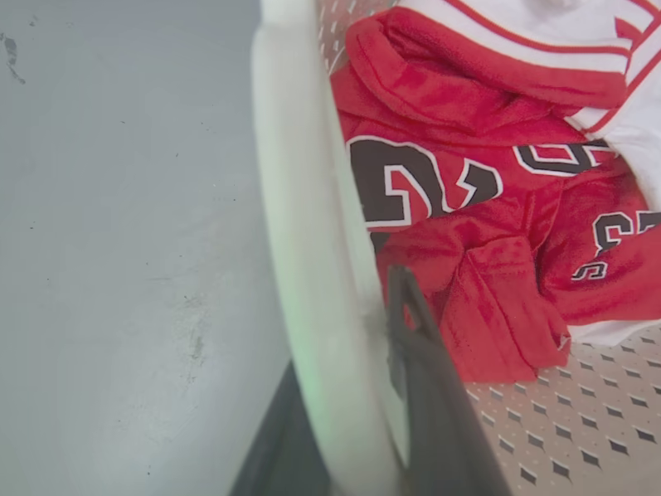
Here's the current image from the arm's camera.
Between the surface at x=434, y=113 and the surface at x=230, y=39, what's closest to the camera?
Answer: The surface at x=434, y=113, by the look of it.
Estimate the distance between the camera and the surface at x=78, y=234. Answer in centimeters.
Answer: Approximately 38.1 centimetres.
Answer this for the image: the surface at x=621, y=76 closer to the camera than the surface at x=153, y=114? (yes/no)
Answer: yes
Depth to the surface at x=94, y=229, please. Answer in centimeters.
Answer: That's 38.1 centimetres.
